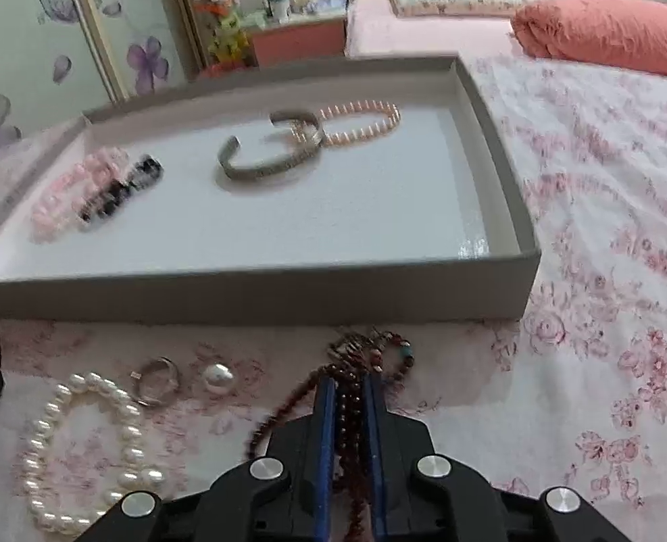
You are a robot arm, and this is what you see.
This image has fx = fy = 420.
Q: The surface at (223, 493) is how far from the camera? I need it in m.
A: 0.064
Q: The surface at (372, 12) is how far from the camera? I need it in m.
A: 1.573
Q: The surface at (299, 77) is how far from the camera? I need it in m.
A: 0.287
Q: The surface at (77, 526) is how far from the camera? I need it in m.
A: 0.109
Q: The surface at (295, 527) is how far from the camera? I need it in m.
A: 0.060
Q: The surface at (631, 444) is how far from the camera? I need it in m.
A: 0.105
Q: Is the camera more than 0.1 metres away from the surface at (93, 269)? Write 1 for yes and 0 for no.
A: 1
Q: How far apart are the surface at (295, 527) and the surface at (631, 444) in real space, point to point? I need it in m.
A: 0.116
